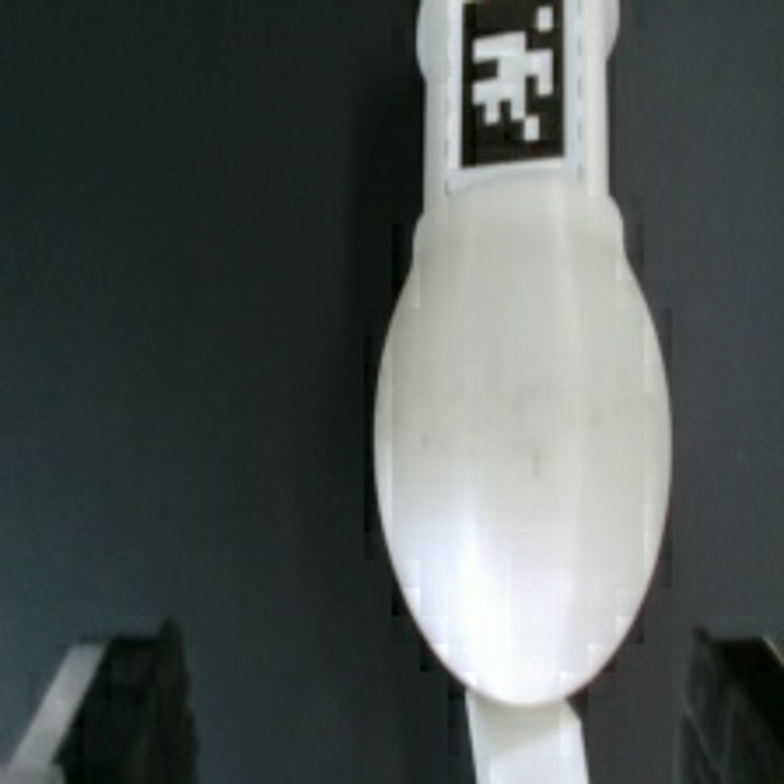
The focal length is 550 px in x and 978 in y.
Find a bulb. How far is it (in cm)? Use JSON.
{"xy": [526, 421], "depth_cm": 9.3}
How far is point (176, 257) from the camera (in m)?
0.147
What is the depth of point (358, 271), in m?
0.149
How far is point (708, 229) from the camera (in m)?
0.153
